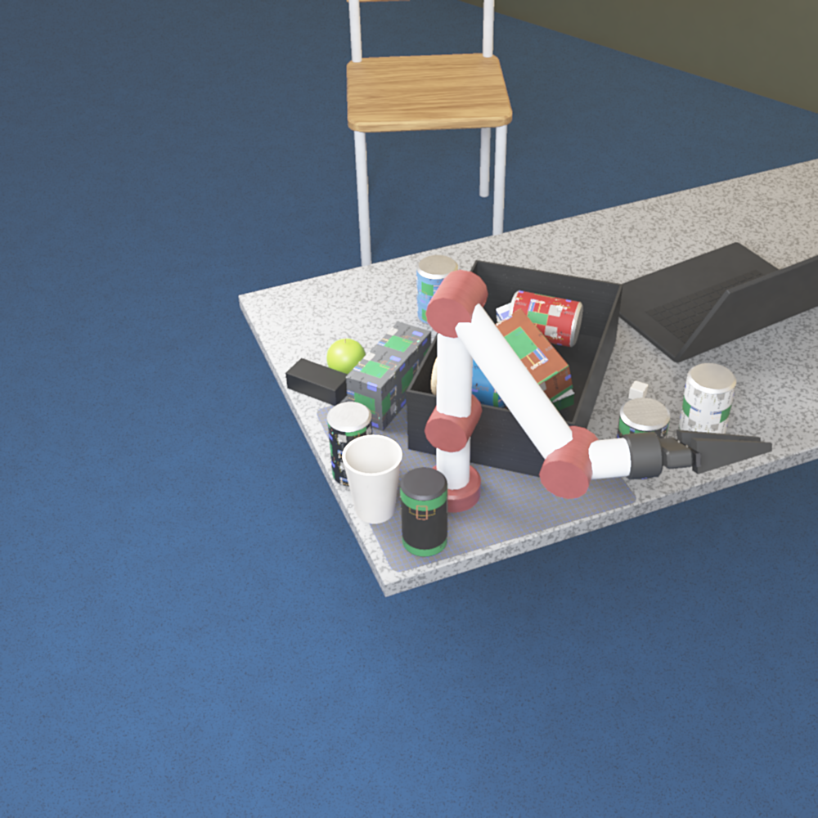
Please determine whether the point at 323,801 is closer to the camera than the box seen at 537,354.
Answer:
no
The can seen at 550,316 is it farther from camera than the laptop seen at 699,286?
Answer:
no
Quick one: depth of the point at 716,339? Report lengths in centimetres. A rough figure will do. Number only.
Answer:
197
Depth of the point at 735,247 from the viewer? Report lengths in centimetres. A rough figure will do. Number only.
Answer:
224
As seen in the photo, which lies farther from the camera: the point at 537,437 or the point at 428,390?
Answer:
point at 428,390
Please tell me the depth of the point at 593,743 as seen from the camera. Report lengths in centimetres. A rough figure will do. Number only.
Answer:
213
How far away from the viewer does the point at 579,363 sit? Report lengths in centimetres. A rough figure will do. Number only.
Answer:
199
